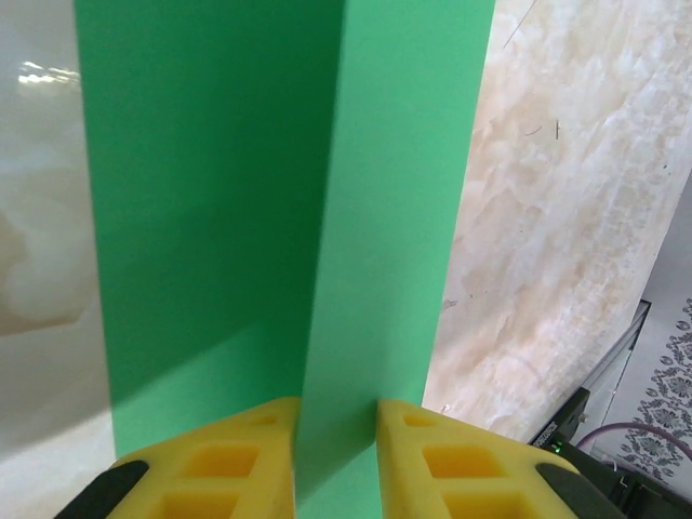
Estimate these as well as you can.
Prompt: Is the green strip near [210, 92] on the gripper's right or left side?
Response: left

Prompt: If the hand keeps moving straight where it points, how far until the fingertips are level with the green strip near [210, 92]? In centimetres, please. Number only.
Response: 0.7

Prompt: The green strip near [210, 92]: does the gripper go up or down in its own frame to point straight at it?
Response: up

